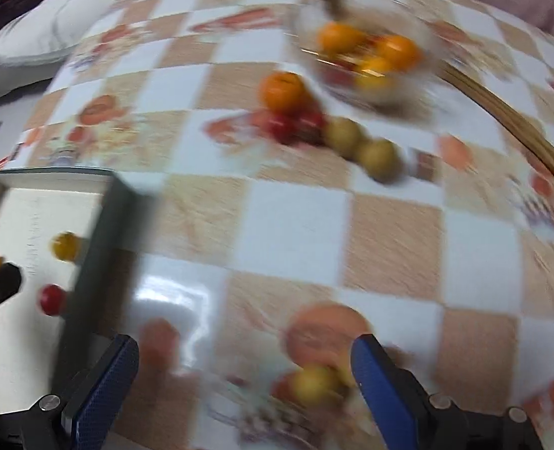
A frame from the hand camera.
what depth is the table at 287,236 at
It's 19.0 cm away.
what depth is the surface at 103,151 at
It's 24.1 cm away.
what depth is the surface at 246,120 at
It's 23.1 cm away.
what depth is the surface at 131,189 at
It's 20.7 cm away.
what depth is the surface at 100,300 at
It's 18.3 cm away.
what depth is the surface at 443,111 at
It's 21.7 cm away.
